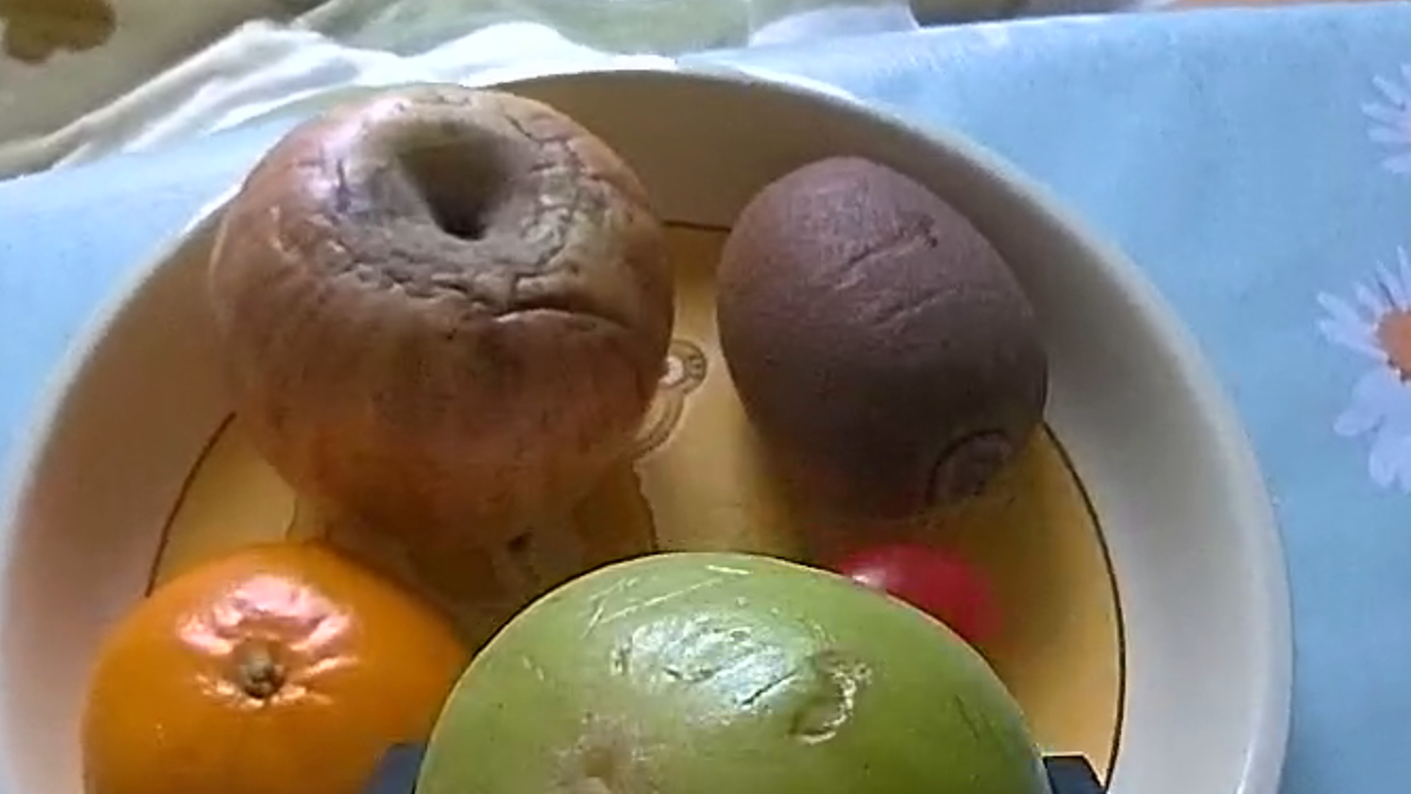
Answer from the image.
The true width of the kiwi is 0.048 meters.
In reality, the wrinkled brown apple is 0.064 meters wide.
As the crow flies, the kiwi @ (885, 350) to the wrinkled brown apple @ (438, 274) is 0.069 meters.
